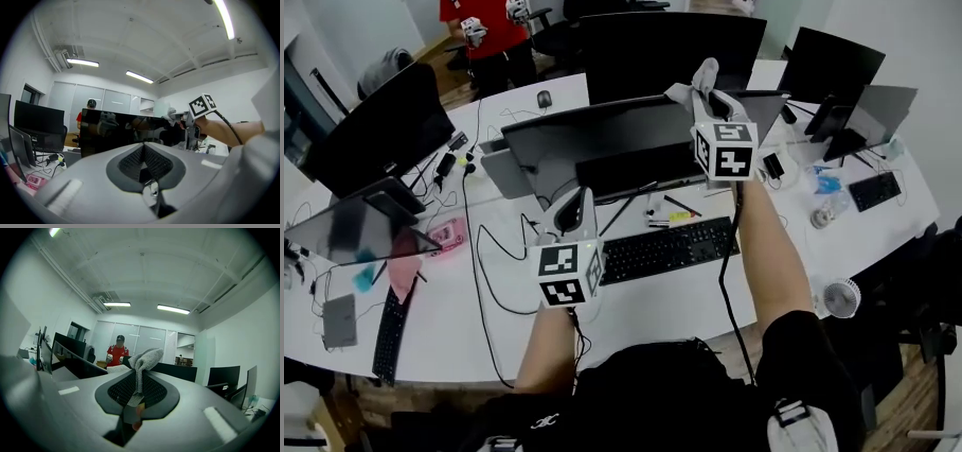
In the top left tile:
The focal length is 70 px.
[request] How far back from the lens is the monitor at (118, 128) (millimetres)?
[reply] 200
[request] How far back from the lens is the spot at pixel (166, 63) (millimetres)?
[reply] 2378
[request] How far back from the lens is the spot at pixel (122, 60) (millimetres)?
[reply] 2383
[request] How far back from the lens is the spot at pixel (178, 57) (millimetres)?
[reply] 1967
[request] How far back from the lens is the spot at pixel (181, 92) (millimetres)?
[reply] 2622
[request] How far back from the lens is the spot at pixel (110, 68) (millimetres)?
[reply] 2537
